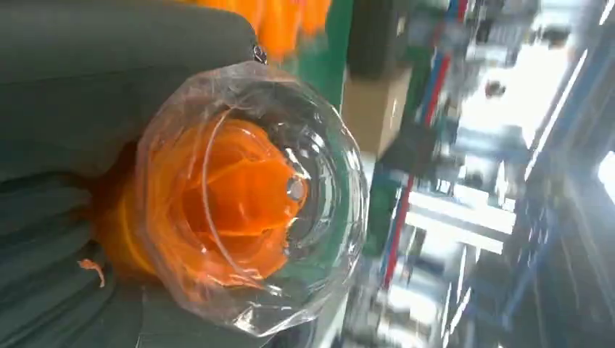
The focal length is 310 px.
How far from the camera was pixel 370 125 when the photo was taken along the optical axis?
84.6 cm

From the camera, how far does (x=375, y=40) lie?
0.741 m

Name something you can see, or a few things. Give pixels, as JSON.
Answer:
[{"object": "wrapped cap", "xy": [239, 196]}]

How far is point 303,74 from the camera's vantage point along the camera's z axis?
24.18 inches
